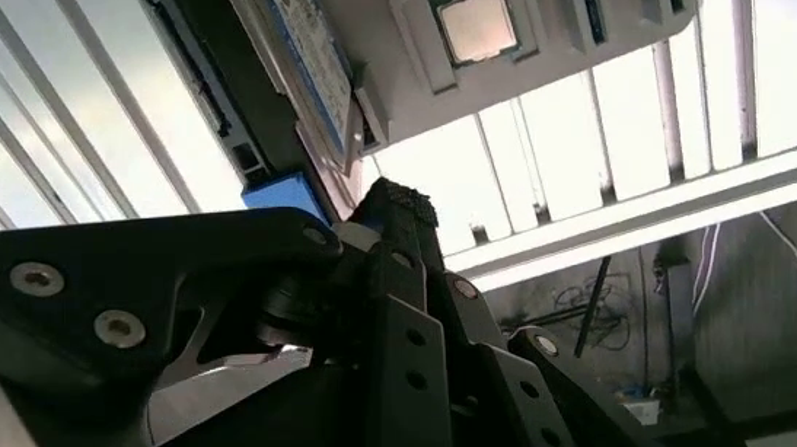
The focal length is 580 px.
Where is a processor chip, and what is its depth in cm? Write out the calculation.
Pixel: (475, 21)
Opposite edges: (446, 35), (508, 14)
Apparent span = √((508 - 446)² + (35 - 14)²) = 65 px
Physical span ≈ 3.1 cm
Depth = focal length × physical span / apparent span = 580 × 3.1 / 65 = 27.7 cm
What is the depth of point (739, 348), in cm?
146.8
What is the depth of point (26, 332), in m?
0.066
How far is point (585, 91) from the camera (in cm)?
31.6
